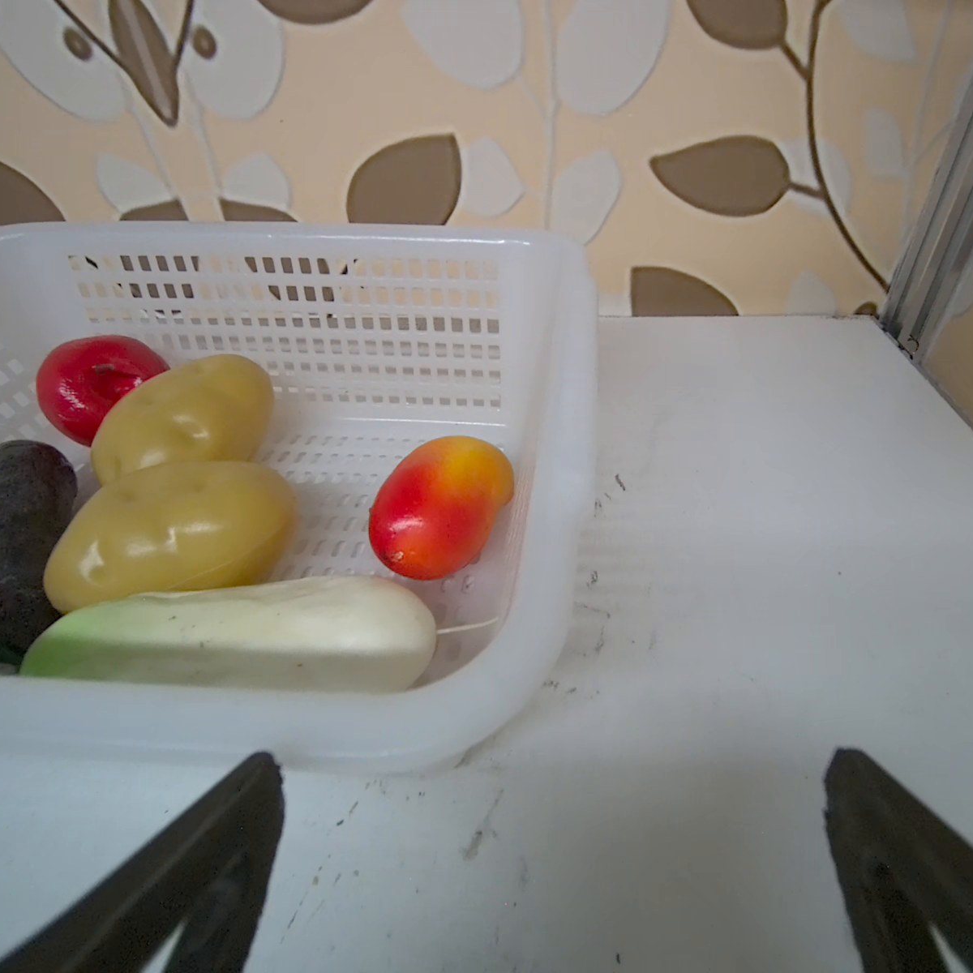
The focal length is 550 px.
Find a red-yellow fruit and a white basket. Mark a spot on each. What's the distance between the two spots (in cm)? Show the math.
Red-yellow fruit: pixel (446, 491), depth ≈ 23.1 cm
White basket: pixel (413, 332), depth ≈ 32.4 cm
Gap in the image plane ≈ 9.3 cm
Depth gap = 32.4 - 23.1 = 9.3 cm
Distance = √(gap in the image plane² + depth gap²) = √(9.3² + 9.3²) = 13.2 cm
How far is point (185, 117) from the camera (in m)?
0.409
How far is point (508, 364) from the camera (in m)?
0.329
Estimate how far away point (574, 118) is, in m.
0.407
